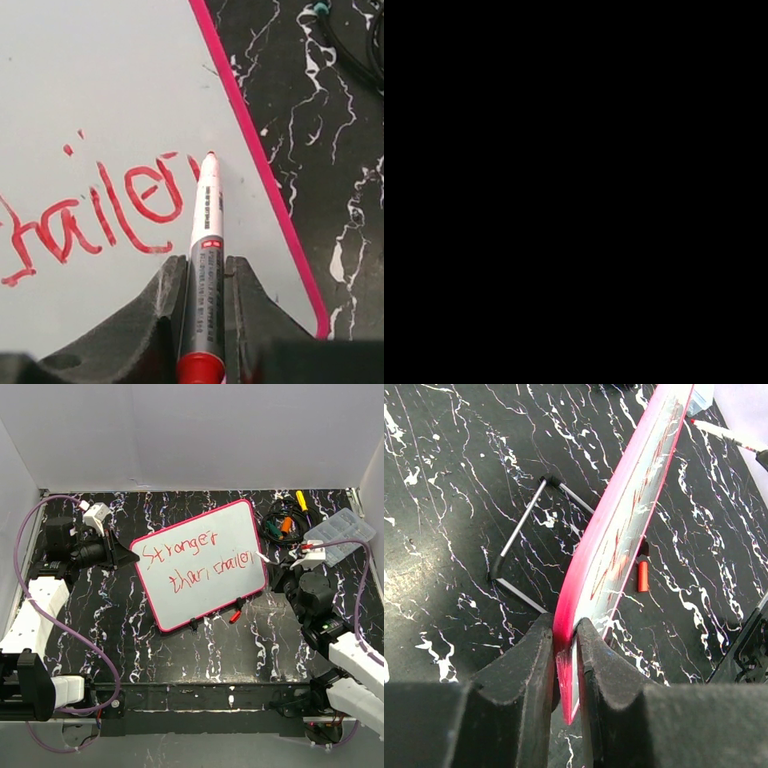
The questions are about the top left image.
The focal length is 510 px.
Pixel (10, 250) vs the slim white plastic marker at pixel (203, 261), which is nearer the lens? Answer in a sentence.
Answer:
Between pixel (10, 250) and the slim white plastic marker at pixel (203, 261), the one more in the foreground is the slim white plastic marker at pixel (203, 261).
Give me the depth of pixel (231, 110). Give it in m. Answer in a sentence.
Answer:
Relative to the camera, pixel (231, 110) sits at a depth of 0.224 meters.
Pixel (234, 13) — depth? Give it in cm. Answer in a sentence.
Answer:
Pixel (234, 13) is at a depth of 46.4 centimeters.
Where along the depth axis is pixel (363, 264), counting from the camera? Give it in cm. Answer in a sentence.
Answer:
Measured from the camera, pixel (363, 264) is 30.6 centimeters away.
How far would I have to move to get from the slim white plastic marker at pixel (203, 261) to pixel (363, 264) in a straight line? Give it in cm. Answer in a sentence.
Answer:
The slim white plastic marker at pixel (203, 261) and pixel (363, 264) are 19.7 centimeters apart.
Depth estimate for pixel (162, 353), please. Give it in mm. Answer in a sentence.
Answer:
Along the camera's viewing axis, pixel (162, 353) is 88 millimeters out.
